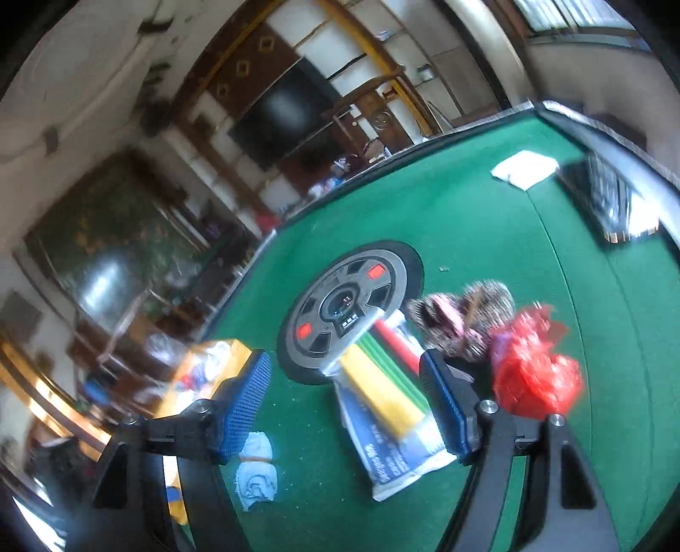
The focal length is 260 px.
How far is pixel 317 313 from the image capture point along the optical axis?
345 mm

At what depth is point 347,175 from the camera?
230.5 cm

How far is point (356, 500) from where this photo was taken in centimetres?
14.3

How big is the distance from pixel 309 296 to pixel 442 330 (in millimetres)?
254

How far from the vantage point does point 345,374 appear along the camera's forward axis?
16.8cm

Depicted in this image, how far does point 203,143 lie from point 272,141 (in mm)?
1012

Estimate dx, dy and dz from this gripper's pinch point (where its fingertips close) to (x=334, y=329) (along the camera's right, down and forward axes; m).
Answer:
(-0.008, 0.011, 0.170)

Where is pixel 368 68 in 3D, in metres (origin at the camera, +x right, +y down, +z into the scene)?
(0.231, -1.814, 1.595)

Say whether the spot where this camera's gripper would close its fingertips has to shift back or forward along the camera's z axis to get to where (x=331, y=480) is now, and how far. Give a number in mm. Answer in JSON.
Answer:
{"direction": "forward", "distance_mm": 37}

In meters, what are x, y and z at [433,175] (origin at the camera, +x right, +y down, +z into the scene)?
(0.166, -0.202, 0.420)

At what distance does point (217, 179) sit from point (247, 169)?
19.38 inches

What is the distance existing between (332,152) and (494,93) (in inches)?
61.94

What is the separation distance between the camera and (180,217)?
9.841 feet

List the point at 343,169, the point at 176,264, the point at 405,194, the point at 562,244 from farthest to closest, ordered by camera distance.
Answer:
the point at 343,169
the point at 176,264
the point at 405,194
the point at 562,244

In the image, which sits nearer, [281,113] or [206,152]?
[281,113]

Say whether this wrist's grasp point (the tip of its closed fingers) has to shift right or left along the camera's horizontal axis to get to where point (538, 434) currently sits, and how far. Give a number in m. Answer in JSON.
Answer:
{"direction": "right", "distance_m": 0.062}

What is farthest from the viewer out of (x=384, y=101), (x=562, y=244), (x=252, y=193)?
(x=252, y=193)

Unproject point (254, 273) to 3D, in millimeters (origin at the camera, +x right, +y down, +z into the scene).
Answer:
(-227, -39, 664)

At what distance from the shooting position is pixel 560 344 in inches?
4.99

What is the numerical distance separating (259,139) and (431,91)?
1.681 m

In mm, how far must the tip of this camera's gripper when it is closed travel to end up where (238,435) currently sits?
67

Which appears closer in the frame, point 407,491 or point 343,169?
point 407,491

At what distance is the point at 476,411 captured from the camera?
0.069 m

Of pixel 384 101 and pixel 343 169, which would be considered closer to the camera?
pixel 384 101

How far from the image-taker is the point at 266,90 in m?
1.828

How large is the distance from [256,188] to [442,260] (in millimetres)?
2996

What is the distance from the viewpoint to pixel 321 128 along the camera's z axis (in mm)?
2047
